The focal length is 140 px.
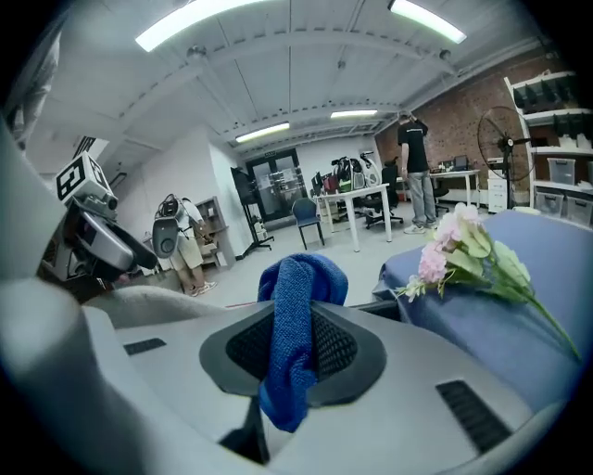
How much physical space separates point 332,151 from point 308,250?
13.023 feet

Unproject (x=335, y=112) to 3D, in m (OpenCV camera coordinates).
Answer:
(0.881, -2.666, 2.472)

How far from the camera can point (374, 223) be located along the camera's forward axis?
95.75 inches

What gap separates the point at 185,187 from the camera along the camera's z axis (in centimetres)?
232.4

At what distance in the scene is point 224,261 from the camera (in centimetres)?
236.9

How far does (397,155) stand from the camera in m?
3.502

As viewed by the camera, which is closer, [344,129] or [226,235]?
[226,235]

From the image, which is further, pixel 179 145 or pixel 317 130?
pixel 317 130

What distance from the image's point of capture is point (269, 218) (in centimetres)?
503.1

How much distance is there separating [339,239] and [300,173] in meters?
3.297

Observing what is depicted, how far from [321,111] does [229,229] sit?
342.1cm

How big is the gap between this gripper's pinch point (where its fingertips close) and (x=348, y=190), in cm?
163.6

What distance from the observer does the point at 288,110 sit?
2620 mm

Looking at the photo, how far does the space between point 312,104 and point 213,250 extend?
3.717m

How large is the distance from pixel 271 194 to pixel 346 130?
132.88 inches

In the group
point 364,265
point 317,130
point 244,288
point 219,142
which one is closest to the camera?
point 364,265

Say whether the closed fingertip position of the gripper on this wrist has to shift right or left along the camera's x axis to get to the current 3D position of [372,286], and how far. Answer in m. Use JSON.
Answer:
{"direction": "right", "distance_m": 0.651}

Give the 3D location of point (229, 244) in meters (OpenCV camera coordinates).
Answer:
(-1.312, 0.213, 2.612)

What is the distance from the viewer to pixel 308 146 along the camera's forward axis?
4.348 metres

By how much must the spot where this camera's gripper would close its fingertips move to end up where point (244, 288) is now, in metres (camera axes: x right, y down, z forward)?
(-0.626, 0.624, 1.490)

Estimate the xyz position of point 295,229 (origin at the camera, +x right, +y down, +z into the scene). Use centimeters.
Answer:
(-2.4, -11.7, 401.9)

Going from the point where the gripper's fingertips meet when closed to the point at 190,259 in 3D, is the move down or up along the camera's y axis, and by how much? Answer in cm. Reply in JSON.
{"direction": "down", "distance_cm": 28.8}

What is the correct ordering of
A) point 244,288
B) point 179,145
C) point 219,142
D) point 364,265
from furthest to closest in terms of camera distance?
point 219,142 > point 179,145 > point 244,288 > point 364,265

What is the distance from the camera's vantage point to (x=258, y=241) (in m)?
3.187

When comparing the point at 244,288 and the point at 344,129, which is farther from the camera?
the point at 344,129

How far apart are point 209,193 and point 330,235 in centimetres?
246.0

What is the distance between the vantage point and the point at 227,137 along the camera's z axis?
9.285 feet
